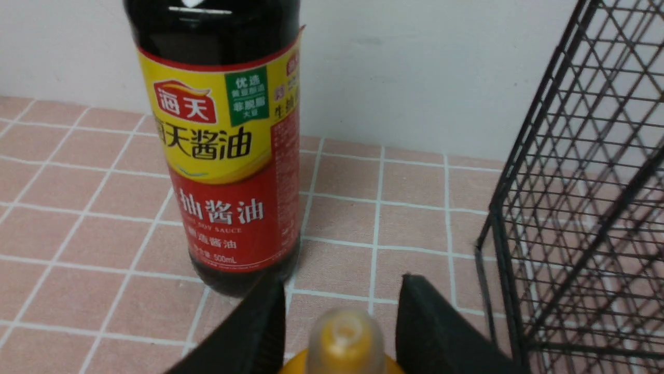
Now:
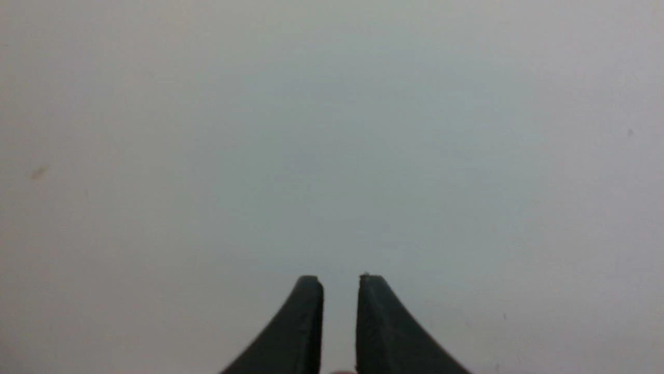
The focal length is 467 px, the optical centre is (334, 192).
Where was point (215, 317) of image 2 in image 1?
out of view
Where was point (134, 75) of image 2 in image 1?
out of view
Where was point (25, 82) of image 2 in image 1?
out of view
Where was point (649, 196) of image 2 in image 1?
out of view
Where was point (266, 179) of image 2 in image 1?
out of view
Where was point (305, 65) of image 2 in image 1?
out of view
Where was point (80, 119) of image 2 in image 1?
out of view
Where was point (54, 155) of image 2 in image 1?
out of view
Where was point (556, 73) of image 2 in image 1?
out of view
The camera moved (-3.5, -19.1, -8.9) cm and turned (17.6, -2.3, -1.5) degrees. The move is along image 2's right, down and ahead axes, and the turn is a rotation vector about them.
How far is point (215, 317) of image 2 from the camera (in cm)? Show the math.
In image 1: out of view, so can't triangulate
Depth ~ 40.7 cm
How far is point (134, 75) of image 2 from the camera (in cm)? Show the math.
In image 1: out of view, so can't triangulate
Depth ~ 31.8 cm
